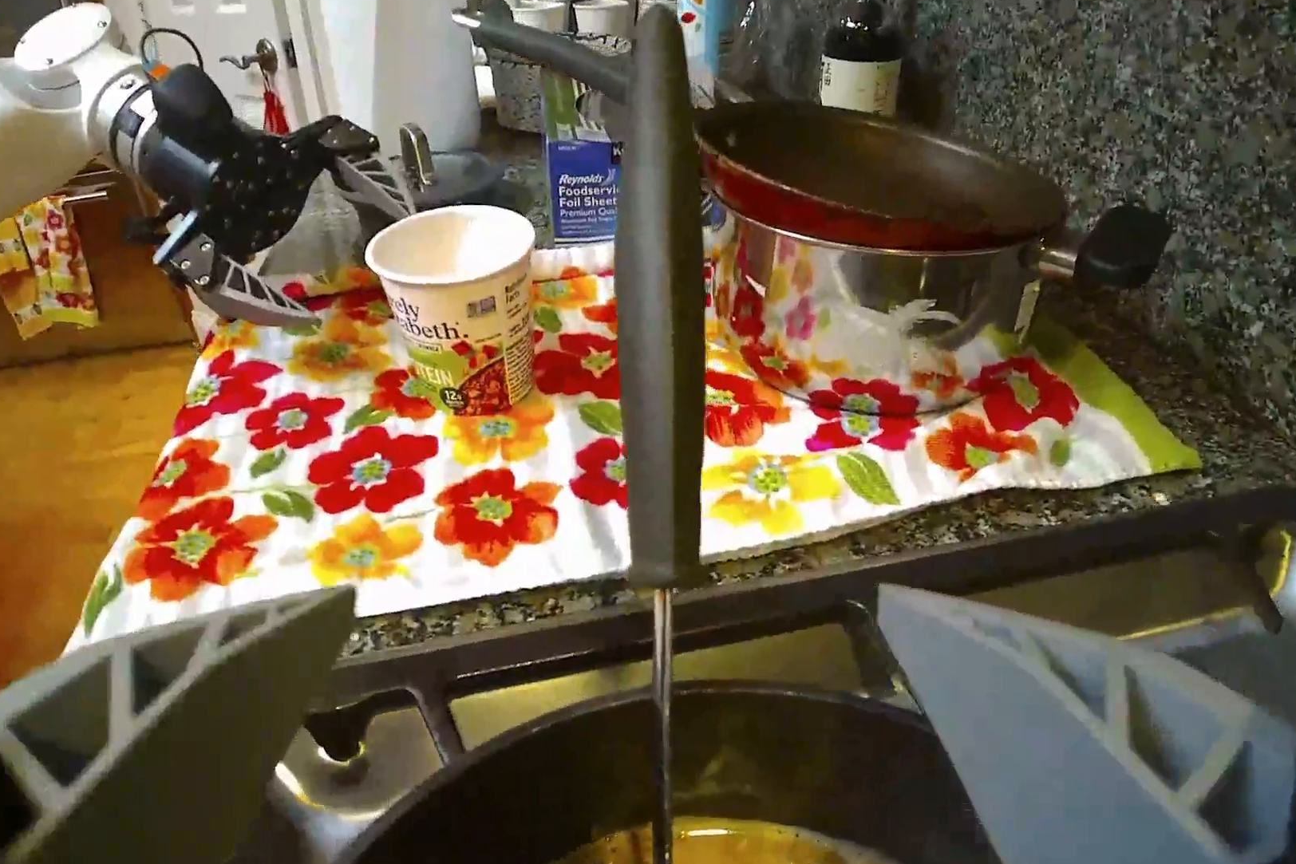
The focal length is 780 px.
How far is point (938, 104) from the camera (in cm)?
69.9
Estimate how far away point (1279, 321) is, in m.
0.39
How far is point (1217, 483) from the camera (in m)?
0.36
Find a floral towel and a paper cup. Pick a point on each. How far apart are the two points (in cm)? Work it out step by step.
Floral towel: at (314, 471), depth ≈ 39.7 cm
Paper cup: at (464, 289), depth ≈ 38.3 cm
Difference across the image ≈ 12.3 cm
Depth difference = 39.7 - 38.3 = 1.4 cm
Distance = √(difference across the image² + depth difference²) = √(12.3² + 1.4²) = 12.4 cm
